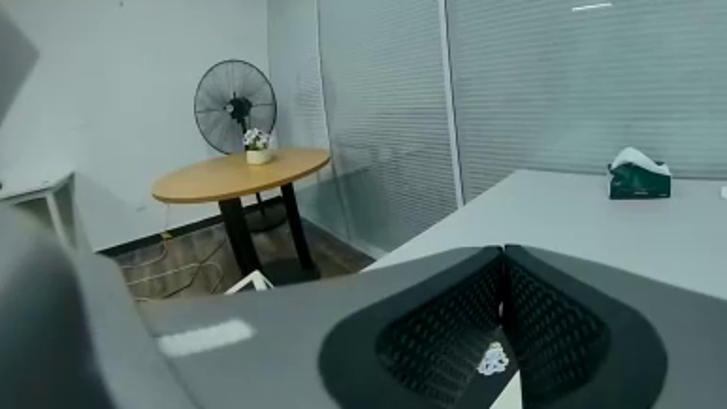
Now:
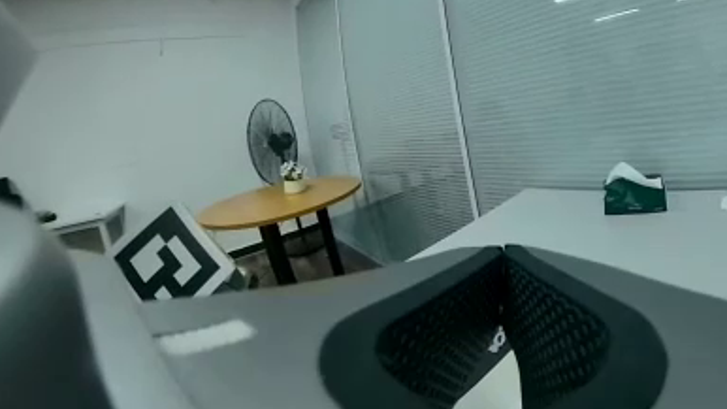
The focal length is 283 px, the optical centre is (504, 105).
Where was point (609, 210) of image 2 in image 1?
[615, 194]
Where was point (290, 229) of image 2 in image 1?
[250, 202]
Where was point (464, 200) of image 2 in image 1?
[444, 179]
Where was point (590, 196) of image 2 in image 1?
[589, 181]
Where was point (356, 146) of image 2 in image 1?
[326, 115]
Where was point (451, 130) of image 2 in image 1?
[438, 105]
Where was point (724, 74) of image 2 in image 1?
[726, 71]
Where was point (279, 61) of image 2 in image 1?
[246, 20]
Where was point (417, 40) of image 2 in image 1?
[405, 6]
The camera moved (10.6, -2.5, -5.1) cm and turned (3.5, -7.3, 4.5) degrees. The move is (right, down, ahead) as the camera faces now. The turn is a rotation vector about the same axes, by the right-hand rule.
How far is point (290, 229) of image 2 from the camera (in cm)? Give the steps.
Match in image 1: (250, 202)
Lens distortion: too large to triangulate
Depth by eye ≈ 232.0 cm
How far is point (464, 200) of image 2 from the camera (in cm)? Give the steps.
Match in image 1: (444, 179)
Lens distortion: small
Without the rotation = (444, 179) rotated by (-3.5, 7.3, -4.5) degrees = (487, 199)
Disparity in x = 487 − 464 = 23 px
Pixels from centre = 487 − 504 = -17 px
Depth = (focal length × move right − pixels from centre × move ahead) ÷ disparity = (283 × 10.6 − (-17) × (-5.1)) ÷ 23 = (2999.8 − 86.7) ÷ 23 = 2913.1 ÷ 23 = 126.7 cm
